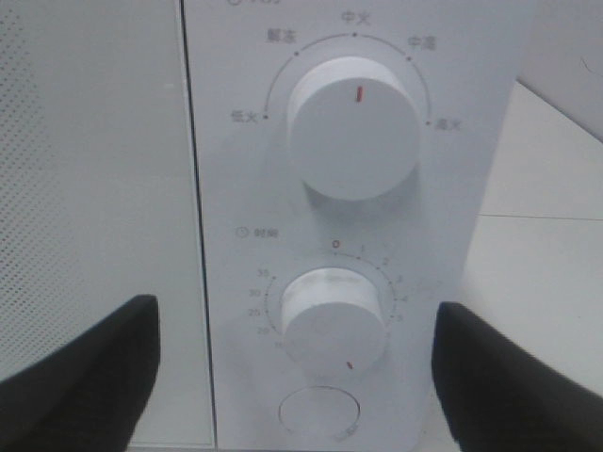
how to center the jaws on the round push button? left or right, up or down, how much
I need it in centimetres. right: 0.9, down: 8.4
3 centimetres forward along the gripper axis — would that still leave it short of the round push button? yes
